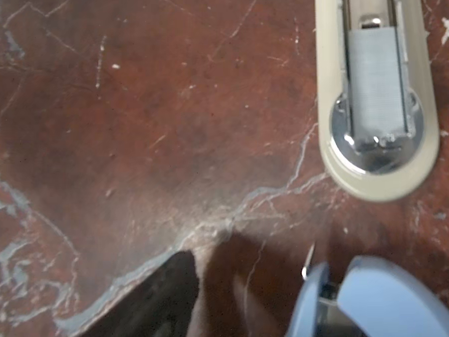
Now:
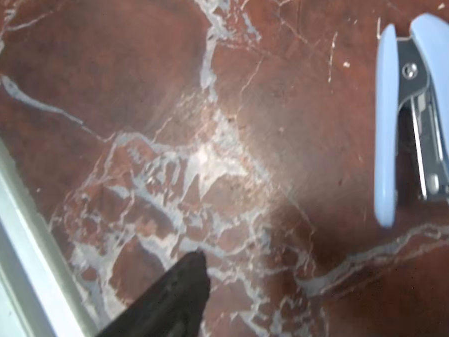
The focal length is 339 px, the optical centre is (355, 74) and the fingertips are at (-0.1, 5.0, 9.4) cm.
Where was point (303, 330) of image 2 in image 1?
out of view
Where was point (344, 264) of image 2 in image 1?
[110, 289]
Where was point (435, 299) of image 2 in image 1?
[213, 307]
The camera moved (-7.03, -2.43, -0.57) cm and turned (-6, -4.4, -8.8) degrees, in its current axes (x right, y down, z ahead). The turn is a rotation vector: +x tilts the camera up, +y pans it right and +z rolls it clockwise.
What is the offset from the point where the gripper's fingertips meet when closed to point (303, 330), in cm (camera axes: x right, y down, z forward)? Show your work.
In image 1: out of view, so can't triangulate
Estimated depth ≈ 11.9 cm
Right of the camera ≈ -1.8 cm
Down from the camera ≈ 8.4 cm
Offset = (right, down, depth) - fingertips = (-1.8, 8.4, 11.9) - (-0.1, 5.0, 9.4) = (-1.7, 3.4, 2.5) cm
Between the fingers? no
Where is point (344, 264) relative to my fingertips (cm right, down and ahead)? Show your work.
In image 1: (110, 289)
Lens distortion: small
With the camera's turn undone = (110, 289) rotated by (6, 4.4, 8.8) degrees = (135, 200)
Shift in x = 135 - 344 = -209 px
Pixels from centre = 135 - 355 = -220 px
Depth = (focal length × move right - pixels from centre × move ahead) / shift = (339 × (-7.03) - (-220) × (-0.57)) / (-209) = (-2383.17 - 125.4) / (-209) = -2508.57 / (-209) = 12.0 cm
Right of the camera ≈ -0.4 cm
Down from the camera ≈ 6.3 cm
Offset = (right, down, depth) - fingertips = (-0.4, 6.3, 12.0) - (-0.1, 5.0, 9.4) = (-0.3, 1.3, 2.6) cm
Between the fingers? no
